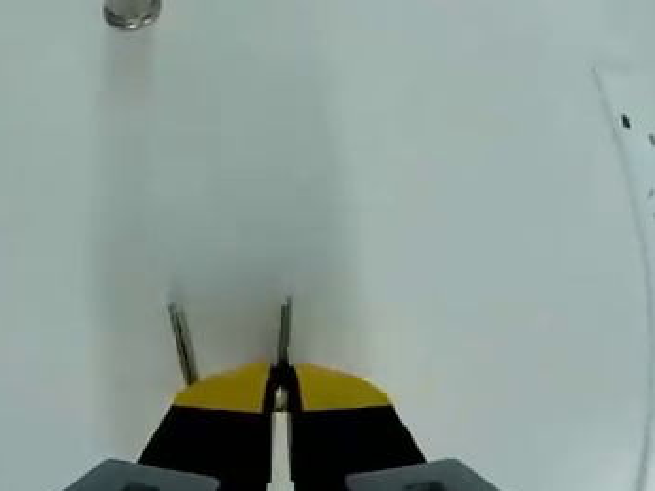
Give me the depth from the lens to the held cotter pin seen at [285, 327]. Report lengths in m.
The estimated depth of the held cotter pin seen at [285, 327] from the camera is 0.130 metres.
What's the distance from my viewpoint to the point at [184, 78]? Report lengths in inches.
The depth of the point at [184, 78] is 5.2 inches.
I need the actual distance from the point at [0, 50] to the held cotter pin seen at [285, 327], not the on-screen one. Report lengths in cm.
The 3D distance between the point at [0, 50] and the held cotter pin seen at [285, 327] comes to 16.7 centimetres.
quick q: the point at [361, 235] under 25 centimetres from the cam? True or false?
true
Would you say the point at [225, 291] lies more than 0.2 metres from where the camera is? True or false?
false
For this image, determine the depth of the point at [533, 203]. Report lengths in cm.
Relative to the camera, the point at [533, 203] sits at a depth of 16.0 centimetres.
